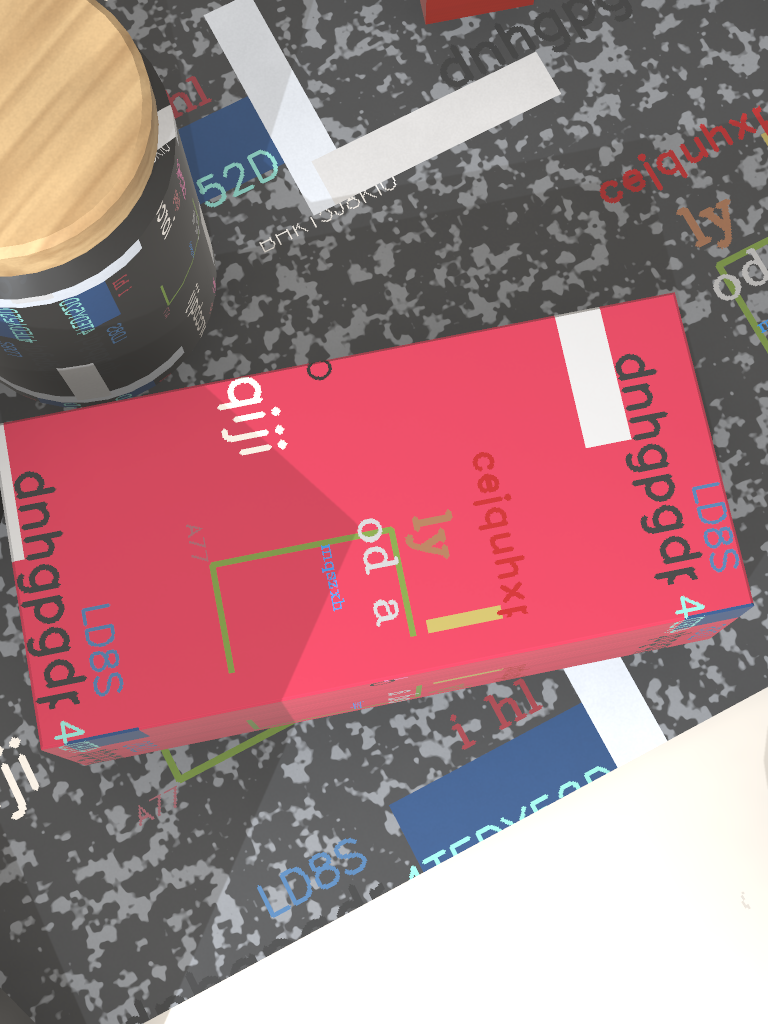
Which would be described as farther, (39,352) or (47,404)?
(47,404)

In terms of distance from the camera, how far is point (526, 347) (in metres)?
0.428

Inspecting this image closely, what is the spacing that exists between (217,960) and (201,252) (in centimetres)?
19.7

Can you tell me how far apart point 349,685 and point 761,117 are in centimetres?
23.1

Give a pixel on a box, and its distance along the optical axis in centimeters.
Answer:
(367, 530), 41.8 centimeters

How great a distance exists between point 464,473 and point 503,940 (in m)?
0.136

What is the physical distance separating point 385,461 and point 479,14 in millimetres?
175

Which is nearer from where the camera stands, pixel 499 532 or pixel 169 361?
pixel 499 532

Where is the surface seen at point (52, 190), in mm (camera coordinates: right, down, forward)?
(-76, -74, 376)

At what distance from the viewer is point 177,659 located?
41.1cm

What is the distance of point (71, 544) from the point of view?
16.42 inches

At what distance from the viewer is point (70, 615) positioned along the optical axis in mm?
413

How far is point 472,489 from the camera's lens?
42.0 cm

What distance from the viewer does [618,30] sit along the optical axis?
515 mm

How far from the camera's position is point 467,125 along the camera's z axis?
508 millimetres

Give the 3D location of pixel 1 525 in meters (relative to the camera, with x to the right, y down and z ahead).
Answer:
(-0.113, 0.004, 0.482)

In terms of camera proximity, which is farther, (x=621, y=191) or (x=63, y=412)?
(x=621, y=191)

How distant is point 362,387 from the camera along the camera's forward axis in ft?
1.397
